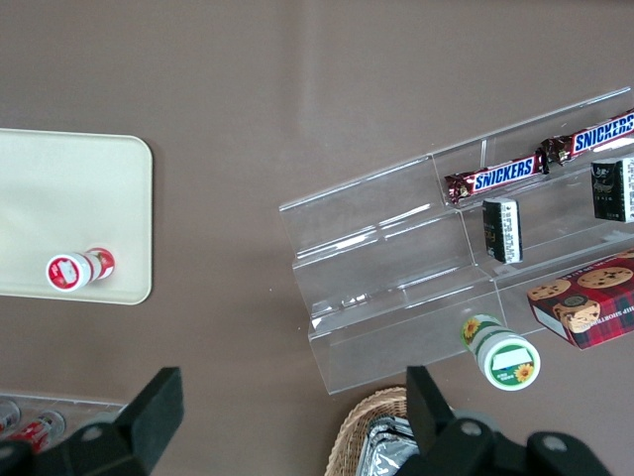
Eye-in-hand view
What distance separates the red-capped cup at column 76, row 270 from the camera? It's roughly 0.533 m from the lens.
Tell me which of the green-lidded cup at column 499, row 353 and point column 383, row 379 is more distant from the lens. My answer is point column 383, row 379.
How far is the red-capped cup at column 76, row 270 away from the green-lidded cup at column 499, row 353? Around 0.524 m, point to point.
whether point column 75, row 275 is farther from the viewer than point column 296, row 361 no
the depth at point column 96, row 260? Point column 96, row 260 sits about 0.570 m away.
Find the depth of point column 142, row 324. Approximately 0.631 m.
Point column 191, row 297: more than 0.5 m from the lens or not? yes
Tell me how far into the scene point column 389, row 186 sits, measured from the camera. 0.576 m from the camera.
